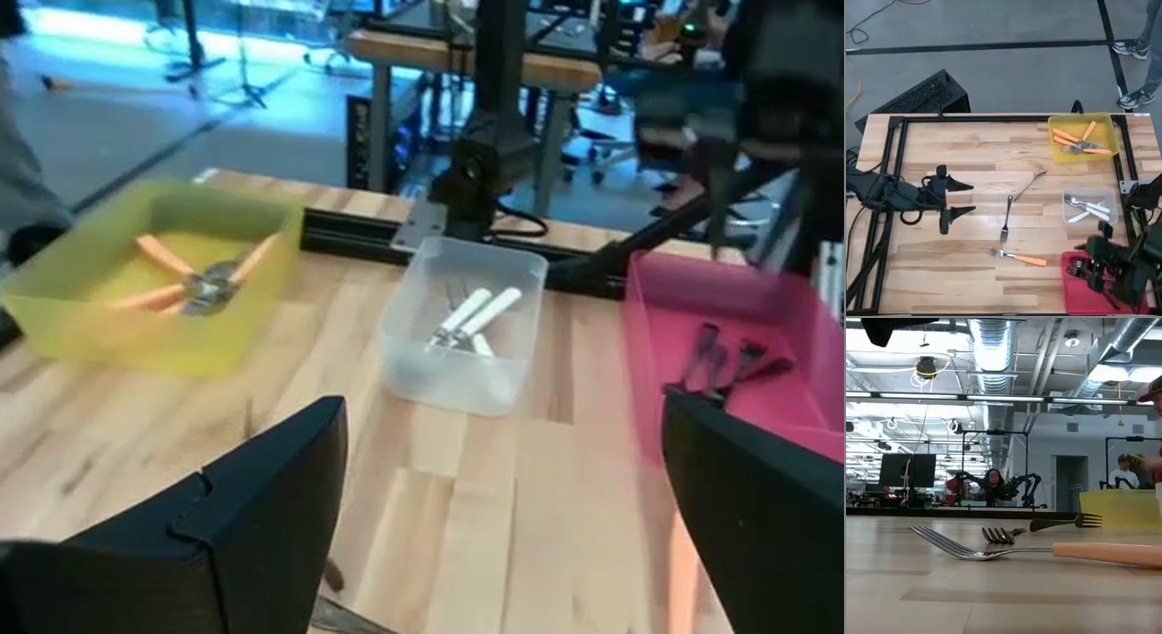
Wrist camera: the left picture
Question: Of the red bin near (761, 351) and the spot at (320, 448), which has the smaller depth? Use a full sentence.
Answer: In the depth comparison of the red bin near (761, 351) and the spot at (320, 448), the closer one is the spot at (320, 448).

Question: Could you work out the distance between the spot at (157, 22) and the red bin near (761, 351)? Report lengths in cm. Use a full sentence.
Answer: The spot at (157, 22) and the red bin near (761, 351) are 507 centimeters apart.

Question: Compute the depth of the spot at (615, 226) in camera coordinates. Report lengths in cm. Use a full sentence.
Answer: From the viewpoint of this photo, the spot at (615, 226) is 268 centimeters away.

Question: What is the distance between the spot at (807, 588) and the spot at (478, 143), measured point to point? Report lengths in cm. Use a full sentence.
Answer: The Euclidean distance from the spot at (807, 588) to the spot at (478, 143) measures 56 centimeters.

